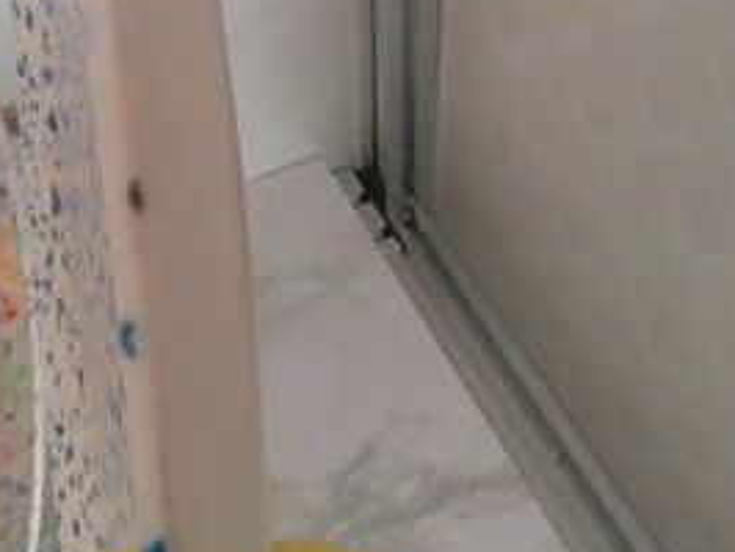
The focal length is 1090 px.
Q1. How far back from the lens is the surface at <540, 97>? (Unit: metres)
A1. 0.500 m

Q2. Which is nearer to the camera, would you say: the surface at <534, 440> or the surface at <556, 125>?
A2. the surface at <556, 125>

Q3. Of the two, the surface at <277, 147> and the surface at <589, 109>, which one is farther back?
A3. the surface at <277, 147>

